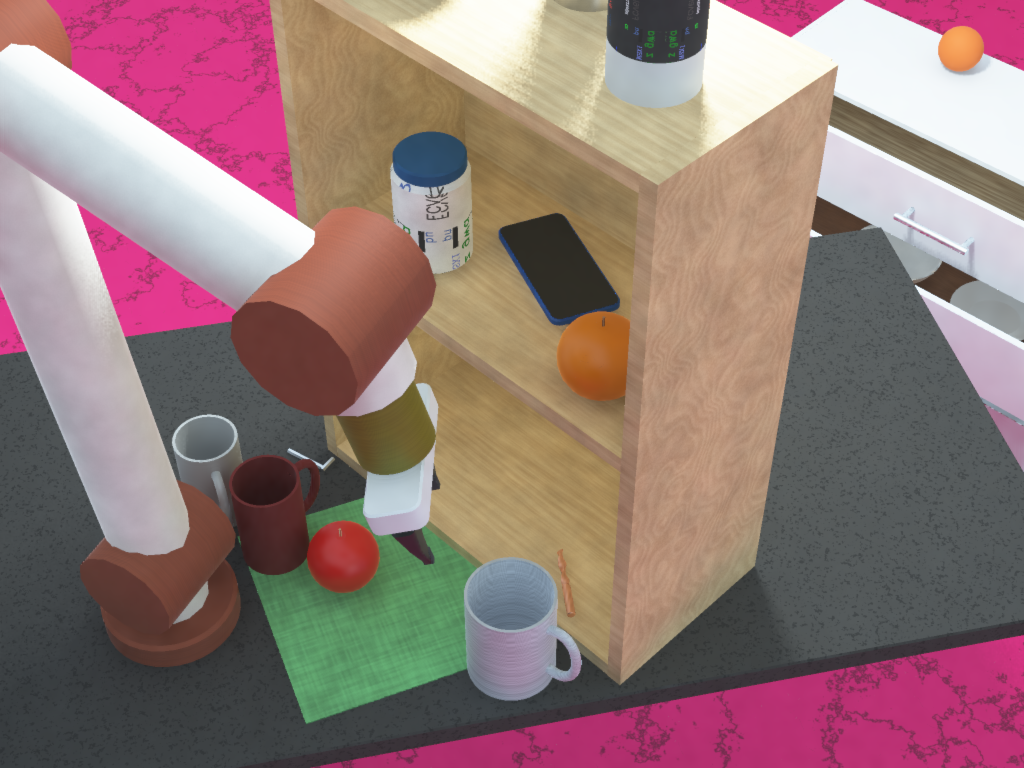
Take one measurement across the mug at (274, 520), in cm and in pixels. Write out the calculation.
Actual size ~ 12.8 cm
Edge pixels: (274, 455), (274, 574)
Apparent size = 574 - 455 = 119 px
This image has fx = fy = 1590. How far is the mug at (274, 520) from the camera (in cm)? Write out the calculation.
Depth = focal length * actual size / apparent size = 1590 * 12.8 / 119 = 171.0 cm
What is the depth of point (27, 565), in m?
1.71
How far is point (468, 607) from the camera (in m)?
1.52
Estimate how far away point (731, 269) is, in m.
1.30
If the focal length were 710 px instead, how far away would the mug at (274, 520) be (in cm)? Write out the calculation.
Depth = focal length * actual size / apparent size = 710 * 12.8 / 119 = 76.4 cm
